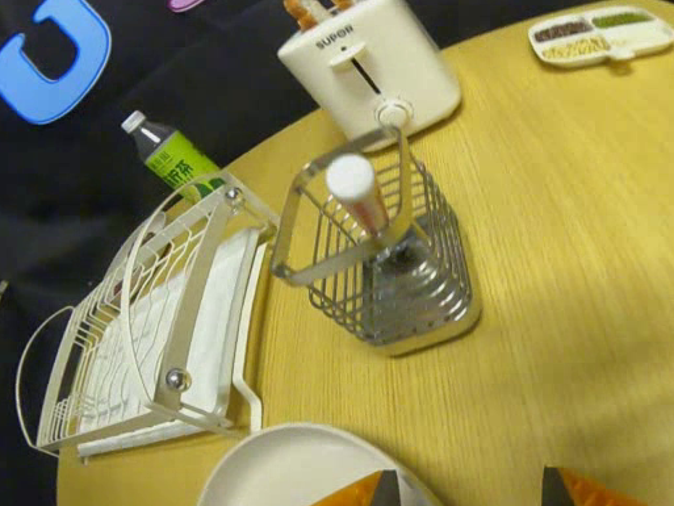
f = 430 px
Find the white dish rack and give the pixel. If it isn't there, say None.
[151, 334]
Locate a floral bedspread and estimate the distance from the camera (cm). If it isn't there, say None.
None
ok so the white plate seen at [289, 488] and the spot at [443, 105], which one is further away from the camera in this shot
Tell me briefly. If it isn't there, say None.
The spot at [443, 105] sits farther back.
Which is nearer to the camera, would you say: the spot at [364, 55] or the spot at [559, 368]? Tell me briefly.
It's the spot at [559, 368].
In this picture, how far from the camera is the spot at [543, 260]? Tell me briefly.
I'd say 23.7 cm.
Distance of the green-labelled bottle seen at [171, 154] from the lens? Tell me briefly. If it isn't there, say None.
Around 52.2 cm.
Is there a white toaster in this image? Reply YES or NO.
YES
